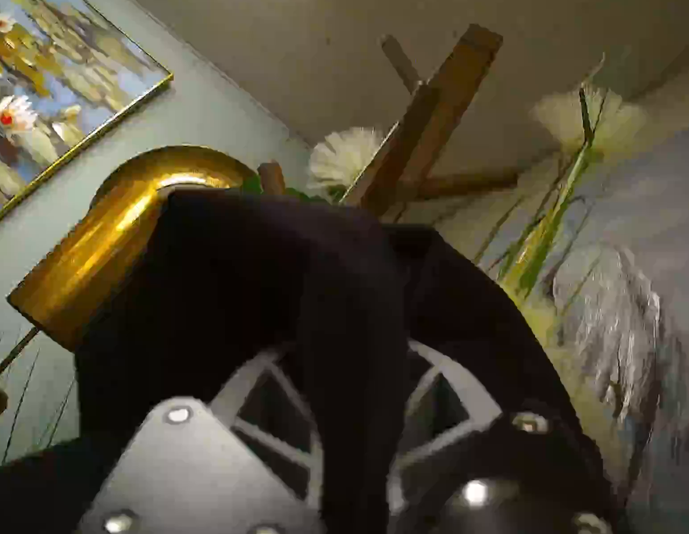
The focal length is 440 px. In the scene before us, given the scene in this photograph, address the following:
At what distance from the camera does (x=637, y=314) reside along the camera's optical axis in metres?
0.643

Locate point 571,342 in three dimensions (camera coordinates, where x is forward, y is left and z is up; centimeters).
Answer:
(73.2, -39.1, -13.5)

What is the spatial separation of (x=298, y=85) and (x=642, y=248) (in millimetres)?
1484

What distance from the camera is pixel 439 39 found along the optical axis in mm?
1318

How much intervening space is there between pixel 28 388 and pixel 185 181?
90.9 centimetres

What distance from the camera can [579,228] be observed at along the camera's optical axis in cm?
91.1

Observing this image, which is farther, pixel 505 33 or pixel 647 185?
pixel 505 33

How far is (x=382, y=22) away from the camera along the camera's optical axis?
136.1cm

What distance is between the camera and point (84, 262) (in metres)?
0.984

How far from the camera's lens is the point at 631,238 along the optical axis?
0.750 metres

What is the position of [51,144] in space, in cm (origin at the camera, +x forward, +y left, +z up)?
(149.8, 110.1, 43.9)

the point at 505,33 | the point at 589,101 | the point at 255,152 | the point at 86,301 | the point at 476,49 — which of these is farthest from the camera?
the point at 255,152

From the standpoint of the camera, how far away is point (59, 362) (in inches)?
54.39

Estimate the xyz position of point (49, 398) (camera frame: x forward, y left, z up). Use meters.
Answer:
(1.340, 0.951, -0.441)

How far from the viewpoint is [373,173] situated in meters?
0.420

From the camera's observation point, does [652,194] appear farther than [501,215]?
No

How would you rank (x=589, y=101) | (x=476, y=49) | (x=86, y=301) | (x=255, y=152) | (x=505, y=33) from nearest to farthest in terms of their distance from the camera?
(x=589, y=101) → (x=476, y=49) → (x=86, y=301) → (x=505, y=33) → (x=255, y=152)

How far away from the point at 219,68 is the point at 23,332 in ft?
4.488

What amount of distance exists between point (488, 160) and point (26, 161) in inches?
67.56

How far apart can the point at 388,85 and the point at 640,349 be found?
1.268m

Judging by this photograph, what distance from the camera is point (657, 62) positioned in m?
1.046

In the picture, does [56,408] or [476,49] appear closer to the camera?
[476,49]

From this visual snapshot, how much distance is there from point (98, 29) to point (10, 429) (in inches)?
62.95
